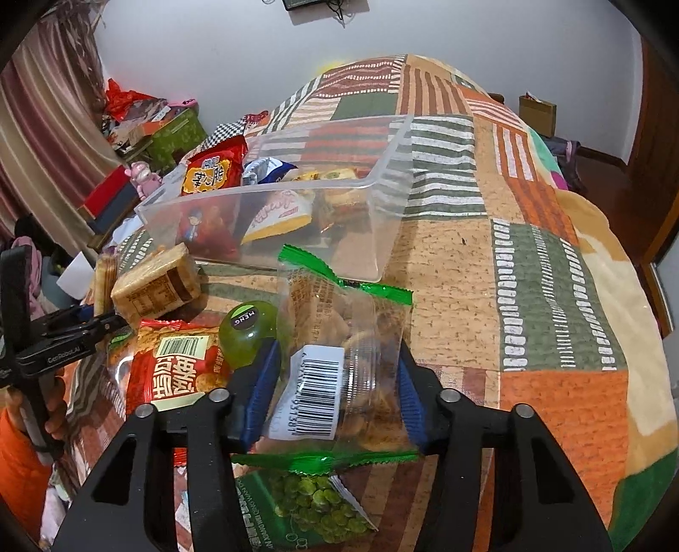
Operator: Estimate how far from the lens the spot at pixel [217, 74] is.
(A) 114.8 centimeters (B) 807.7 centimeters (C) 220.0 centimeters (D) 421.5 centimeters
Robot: (A)
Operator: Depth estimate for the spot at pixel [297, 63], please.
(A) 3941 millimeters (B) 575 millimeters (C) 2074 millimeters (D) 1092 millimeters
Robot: (D)
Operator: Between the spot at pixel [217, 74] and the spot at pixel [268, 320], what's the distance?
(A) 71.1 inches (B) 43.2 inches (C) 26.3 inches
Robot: (A)
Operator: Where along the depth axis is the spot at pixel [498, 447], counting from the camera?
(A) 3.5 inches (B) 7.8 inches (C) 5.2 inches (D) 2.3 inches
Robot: (D)
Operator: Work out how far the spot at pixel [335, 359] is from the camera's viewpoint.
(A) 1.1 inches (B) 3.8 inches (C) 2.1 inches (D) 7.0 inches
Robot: (B)
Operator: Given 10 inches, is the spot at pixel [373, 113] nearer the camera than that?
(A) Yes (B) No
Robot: (B)
